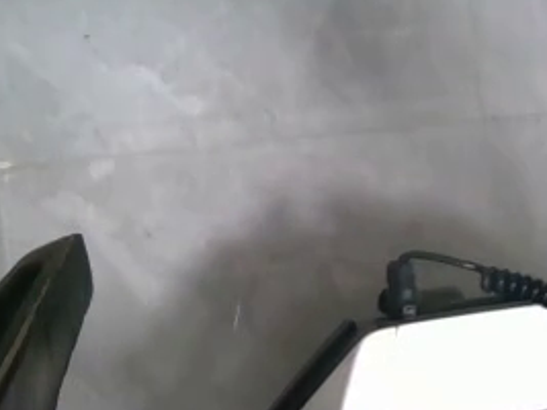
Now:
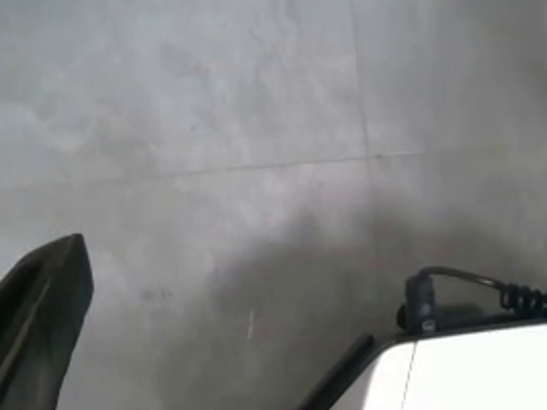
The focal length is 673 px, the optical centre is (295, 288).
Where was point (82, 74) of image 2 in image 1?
[206, 38]
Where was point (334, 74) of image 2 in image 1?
[451, 37]
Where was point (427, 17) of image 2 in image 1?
out of view
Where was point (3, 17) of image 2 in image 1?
out of view
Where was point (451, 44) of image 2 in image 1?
out of view
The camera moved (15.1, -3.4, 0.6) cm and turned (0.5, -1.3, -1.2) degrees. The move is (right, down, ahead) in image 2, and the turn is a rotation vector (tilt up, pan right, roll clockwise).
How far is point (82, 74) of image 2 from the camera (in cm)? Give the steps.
Same point in image 1: (206, 38)
Lens distortion: small
With the camera's turn undone = (206, 38) rotated by (-0.5, 1.3, 1.2) degrees = (227, 44)
Shift in x = 227 - 82 = 145 px
Pixels from centre = 227 - 295 = -68 px
Depth = (focal length * move right - pixels from centre * move ahead) / shift = (673 * 15.1 - (-68) * 0.6) / 145 = (10162.3 - (-40.8)) / 145 = 10203.1 / 145 = 70.4 cm
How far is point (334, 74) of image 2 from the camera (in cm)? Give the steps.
Same point in image 1: (451, 37)
Lens distortion: small
With the camera's turn undone = (451, 37) rotated by (-0.5, 1.3, 1.2) degrees = (472, 46)
Shift in x = 472 - 334 = 138 px
Pixels from centre = 472 - 295 = 177 px
Depth = (focal length * move right - pixels from centre * move ahead) / shift = (673 * 15.1 - 177 * 0.6) / 138 = (10162.3 - 106.2) / 138 = 10056.1 / 138 = 72.9 cm
